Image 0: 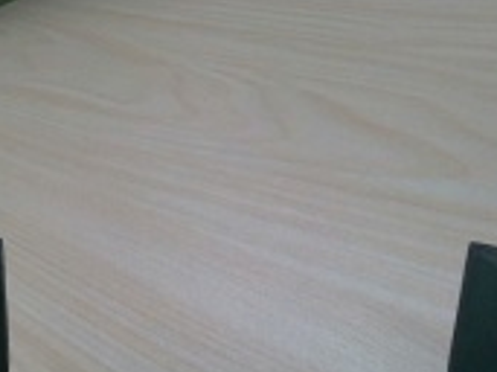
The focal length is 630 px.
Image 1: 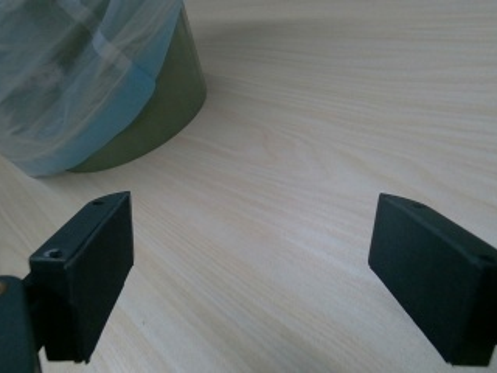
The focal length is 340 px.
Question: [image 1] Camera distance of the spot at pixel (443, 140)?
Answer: ~198 millimeters.

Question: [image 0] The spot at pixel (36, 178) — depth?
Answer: ~220 millimeters.

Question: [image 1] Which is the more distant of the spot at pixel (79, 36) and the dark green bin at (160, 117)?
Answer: The dark green bin at (160, 117).

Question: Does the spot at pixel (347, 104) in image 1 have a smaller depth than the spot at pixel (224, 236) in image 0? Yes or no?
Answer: No.

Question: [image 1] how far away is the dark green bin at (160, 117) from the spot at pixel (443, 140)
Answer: ~191 millimeters.

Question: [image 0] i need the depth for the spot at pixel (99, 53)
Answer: ~283 millimeters.

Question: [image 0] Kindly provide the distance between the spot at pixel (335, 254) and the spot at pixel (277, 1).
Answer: ~152 millimeters.

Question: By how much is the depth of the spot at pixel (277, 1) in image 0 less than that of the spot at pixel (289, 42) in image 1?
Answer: 64 millimeters.

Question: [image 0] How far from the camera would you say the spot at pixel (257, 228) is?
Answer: ~181 millimeters.

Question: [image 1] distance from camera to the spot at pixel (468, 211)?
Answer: ~162 millimeters.

